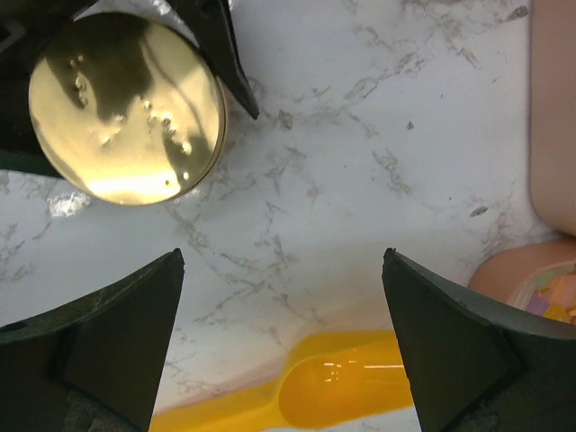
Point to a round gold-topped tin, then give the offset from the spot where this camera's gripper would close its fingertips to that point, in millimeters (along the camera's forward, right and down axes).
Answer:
(126, 108), offset (1, -67, -67)

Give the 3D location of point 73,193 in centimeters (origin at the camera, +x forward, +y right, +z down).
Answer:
(22.3, -13.6, -1.5)

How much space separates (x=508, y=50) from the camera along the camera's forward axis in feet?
0.747

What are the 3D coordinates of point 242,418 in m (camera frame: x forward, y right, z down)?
(0.227, -0.029, 0.131)

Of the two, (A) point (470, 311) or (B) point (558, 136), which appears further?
(B) point (558, 136)

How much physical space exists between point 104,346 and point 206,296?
0.530 ft

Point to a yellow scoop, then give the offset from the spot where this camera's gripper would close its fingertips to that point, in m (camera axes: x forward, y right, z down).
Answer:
(350, 392), offset (0.098, 0.047, 0.103)

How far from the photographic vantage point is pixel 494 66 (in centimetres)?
22.9

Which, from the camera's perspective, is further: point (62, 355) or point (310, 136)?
point (310, 136)

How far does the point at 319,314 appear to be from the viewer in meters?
0.256

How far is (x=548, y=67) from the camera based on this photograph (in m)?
0.213

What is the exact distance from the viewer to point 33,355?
0.062 meters

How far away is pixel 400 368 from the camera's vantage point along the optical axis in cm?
24.1

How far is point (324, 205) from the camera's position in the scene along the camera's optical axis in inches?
9.41

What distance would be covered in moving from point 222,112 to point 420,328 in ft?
0.388

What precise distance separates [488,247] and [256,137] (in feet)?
0.608

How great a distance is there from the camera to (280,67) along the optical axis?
0.714ft

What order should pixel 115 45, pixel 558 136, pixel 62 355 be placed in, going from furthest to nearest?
pixel 558 136
pixel 115 45
pixel 62 355

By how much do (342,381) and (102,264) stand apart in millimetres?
185
